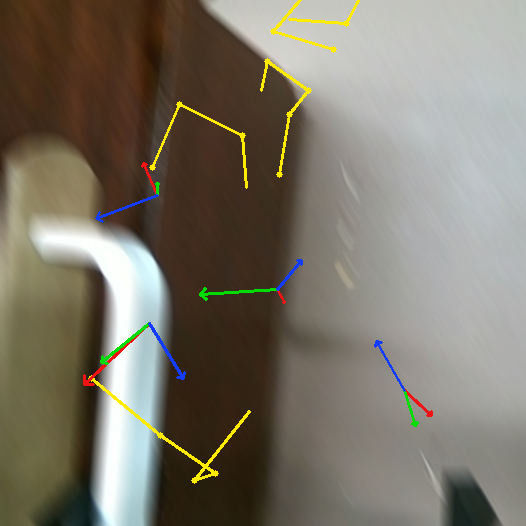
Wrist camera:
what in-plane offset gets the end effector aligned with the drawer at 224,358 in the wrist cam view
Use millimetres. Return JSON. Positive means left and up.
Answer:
{"left_mm": 26, "up_mm": 23}
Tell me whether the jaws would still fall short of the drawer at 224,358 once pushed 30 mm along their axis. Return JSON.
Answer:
{"value": true}
